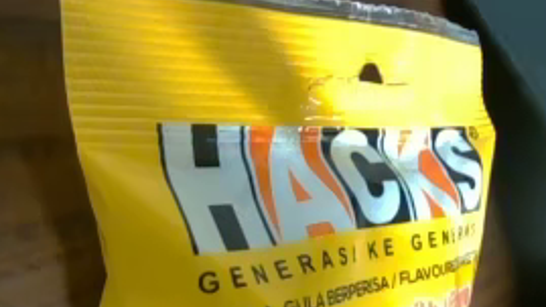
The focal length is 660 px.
Input: Looking at this photo, what's the depth of the spot at (494, 269) (metres)? No need to be exact.
Output: 0.22
Input: The spot at (494, 269) from the spot at (222, 53), distance (metres)? No need to be exact.
Output: 0.15
Input: Let me check the distance from the spot at (358, 285) to the spot at (177, 228). I need it in metres. No need to be exact.
Output: 0.04
Input: What distance is the spot at (114, 70) from the camera at (metres)? No need to be exact.
Output: 0.10
